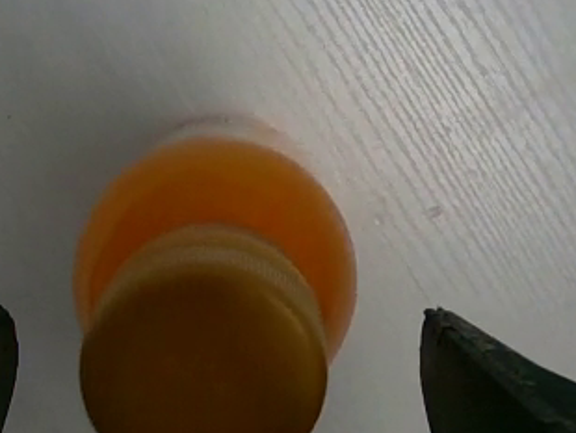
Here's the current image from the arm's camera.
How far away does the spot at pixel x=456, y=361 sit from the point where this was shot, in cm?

12.4 cm

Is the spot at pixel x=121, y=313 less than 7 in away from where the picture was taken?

yes

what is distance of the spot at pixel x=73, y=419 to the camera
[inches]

9.2 in

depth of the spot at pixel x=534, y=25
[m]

0.218 m

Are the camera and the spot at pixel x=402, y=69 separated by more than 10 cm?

yes

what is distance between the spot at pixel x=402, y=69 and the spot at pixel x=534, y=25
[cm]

4.0 cm

